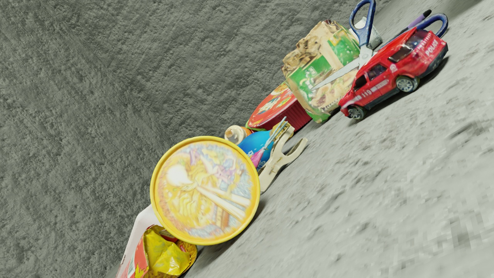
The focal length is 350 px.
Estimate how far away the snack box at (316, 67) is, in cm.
54.6
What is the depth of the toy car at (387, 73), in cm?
34.8
